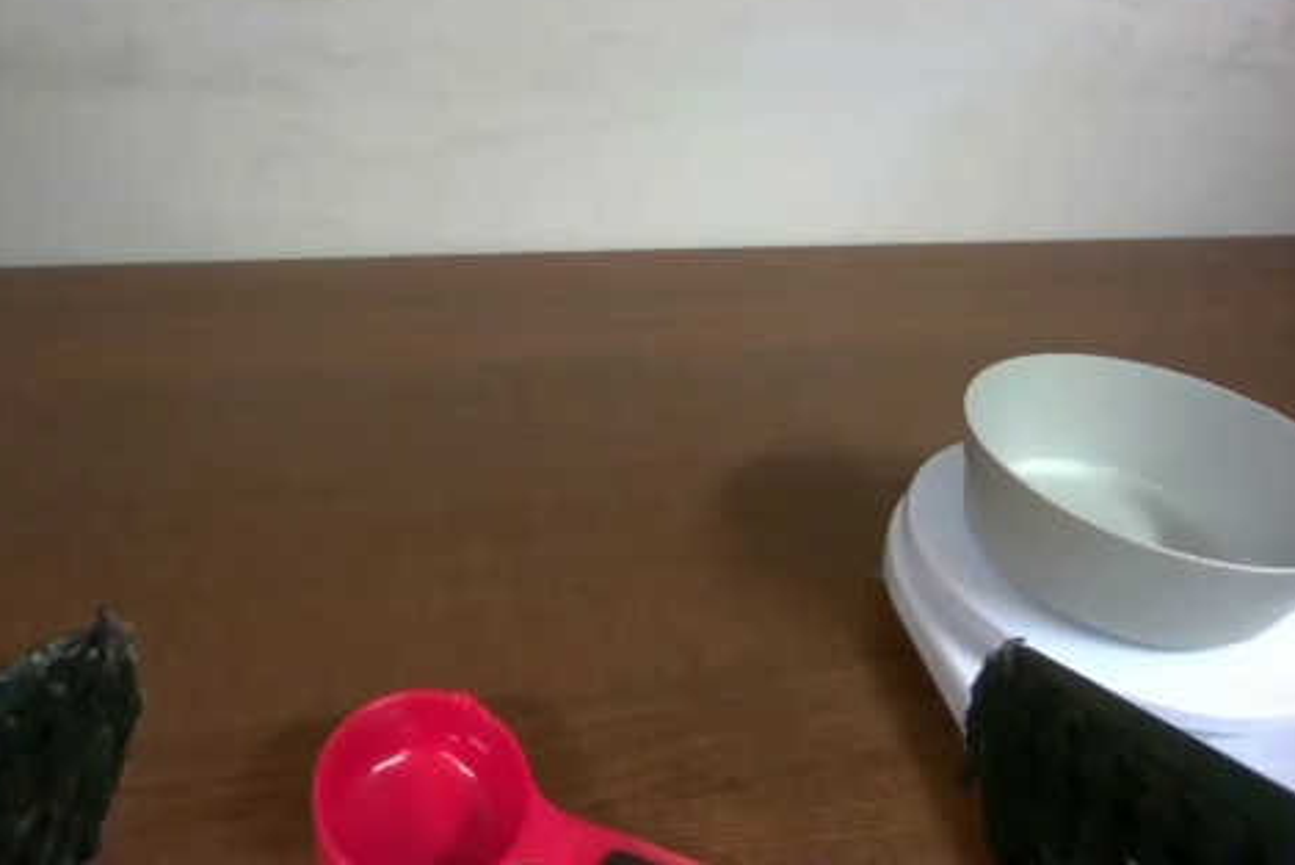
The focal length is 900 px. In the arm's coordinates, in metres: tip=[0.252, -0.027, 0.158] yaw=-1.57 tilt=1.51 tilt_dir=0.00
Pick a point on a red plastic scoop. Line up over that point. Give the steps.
Red plastic scoop: pixel (429, 797)
Going straight down, the gripper lands: below the image
Error right in the image ≈ -0.036 m
Error up in the image ≈ 0.096 m
Image right, in the arm's axes = (cos(yaw), sin(yaw)) = (cos(-1.57), sin(-1.57)) = (0.001, -1.000)
Image up, in the arm's axes = (-sin(yaw), cos(yaw)) = (1.000, 0.001)
Move = error right * image right + error up * image up = -0.036 * (0.001, -1.000) + 0.096 * (1.000, 0.001) = (0.096, 0.036) m
New position = tip + move = (0.252, -0.027) + (0.096, 0.036) = (0.348, 0.009) m
Distance to move = sqrt(0.096^2 + 0.036^2) = 0.103 m
Already lined up (within 0.02 m)? 0.103 >= 0.02, so no
